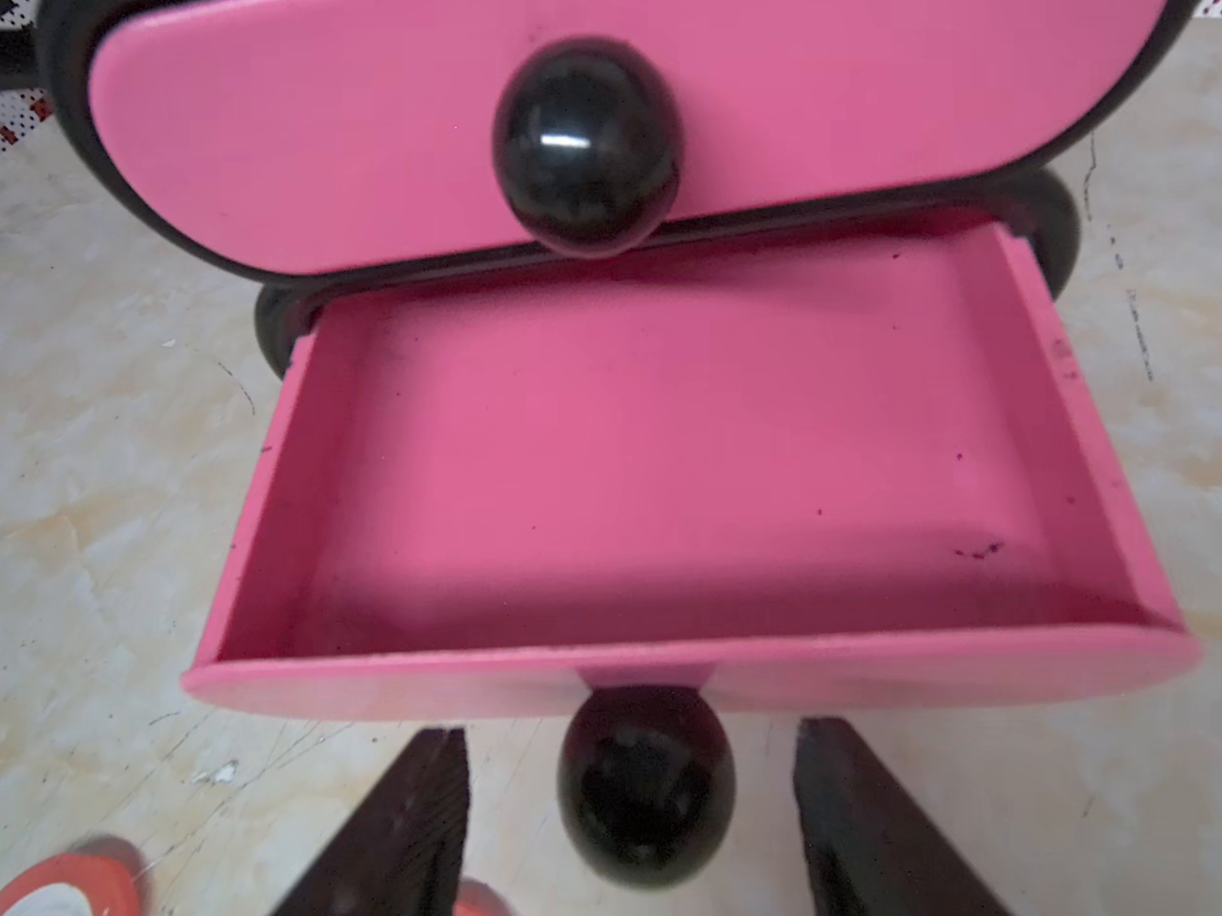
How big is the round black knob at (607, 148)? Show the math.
True size ~ 2.9 cm
Endpoints: (493, 148), (681, 148)
Size in pixels = 681 - 493 = 188 px
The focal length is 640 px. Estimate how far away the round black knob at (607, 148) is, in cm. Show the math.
Distance from the camera = focal length * true size / size in pixels = 640 * 2.9 / 188 = 9.9 cm
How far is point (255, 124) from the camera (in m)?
0.115
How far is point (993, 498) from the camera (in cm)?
14.1
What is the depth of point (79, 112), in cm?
11.5
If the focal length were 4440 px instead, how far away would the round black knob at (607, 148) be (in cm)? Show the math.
Distance from the camera = focal length * true size / size in pixels = 4440 * 2.9 / 188 = 68.5 cm
